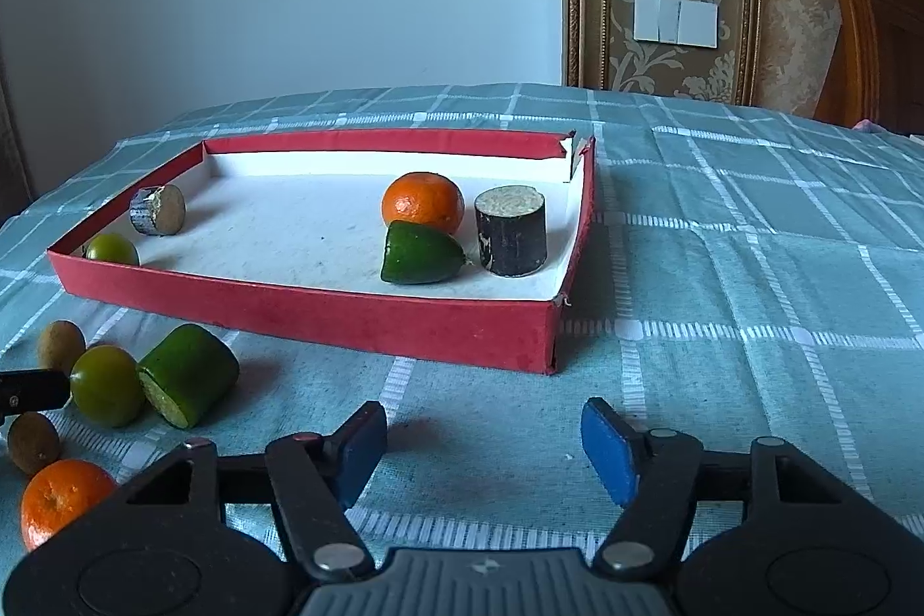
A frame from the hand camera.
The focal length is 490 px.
farther of the green chunk at (x=418, y=255) and the green tomato at (x=103, y=382): The green chunk.
real length of the green chunk at (x=418, y=255): 3.9 cm.
the green chunk at (x=418, y=255) aperture needed: 2.7 cm.
viewer distance to the orange at (x=418, y=198): 24.7 cm.
